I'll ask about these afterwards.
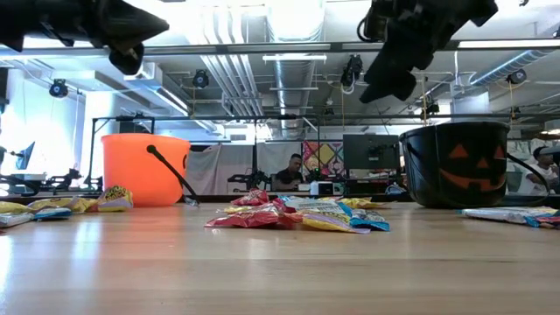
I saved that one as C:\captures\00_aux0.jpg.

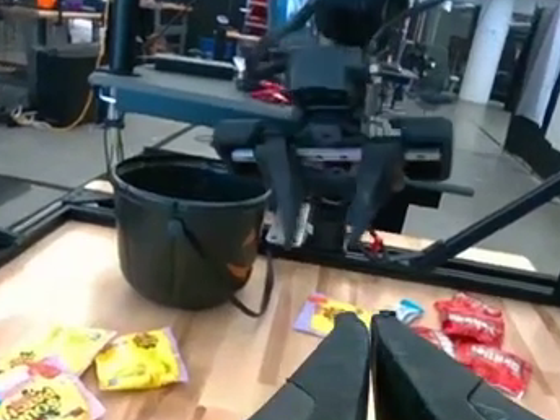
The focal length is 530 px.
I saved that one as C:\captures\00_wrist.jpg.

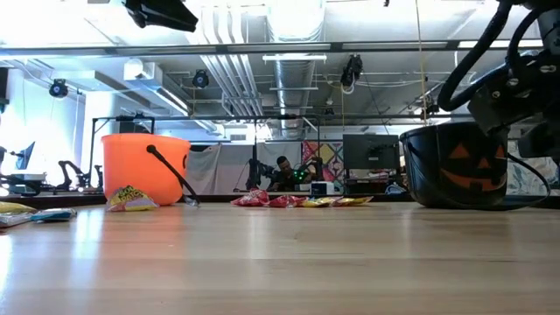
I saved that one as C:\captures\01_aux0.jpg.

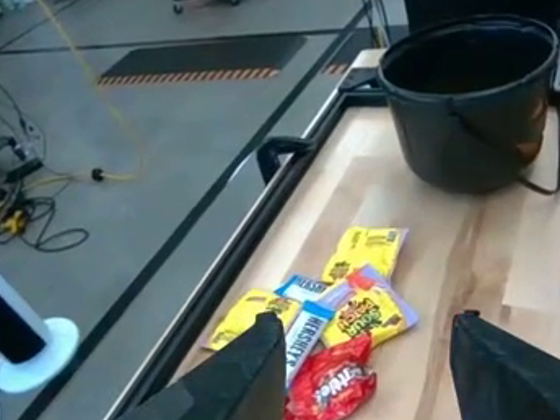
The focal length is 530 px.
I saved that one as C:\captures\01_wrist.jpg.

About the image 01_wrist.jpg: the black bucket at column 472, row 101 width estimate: 0.162 meters
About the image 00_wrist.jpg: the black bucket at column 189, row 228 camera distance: 0.519 meters
